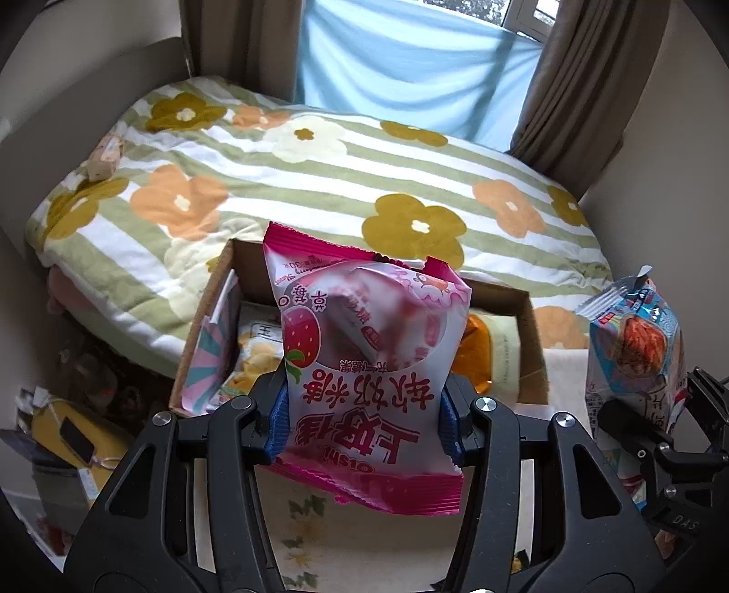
measured depth of the open brown cardboard box seen at (531, 319) (metres): 0.258
pixel (402, 203) depth (from camera) (metres): 0.748
pixel (430, 110) depth value (metres): 1.199
nearest pick (pixel (374, 293), pixel (471, 163)): pixel (374, 293)
